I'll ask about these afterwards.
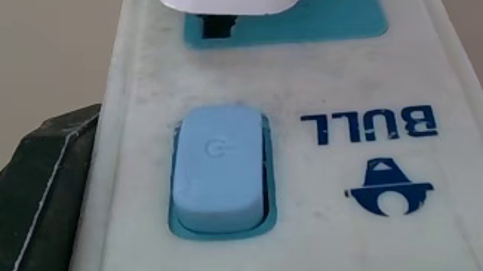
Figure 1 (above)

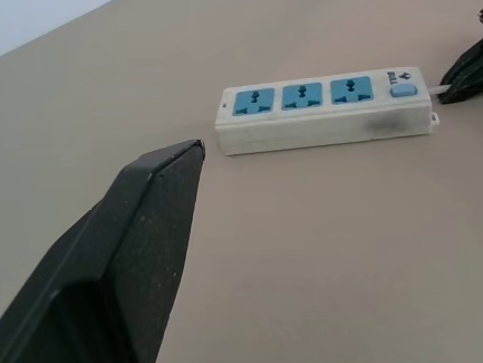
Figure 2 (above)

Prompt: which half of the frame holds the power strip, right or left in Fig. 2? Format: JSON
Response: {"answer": "right"}

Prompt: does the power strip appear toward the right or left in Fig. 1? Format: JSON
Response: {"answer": "right"}

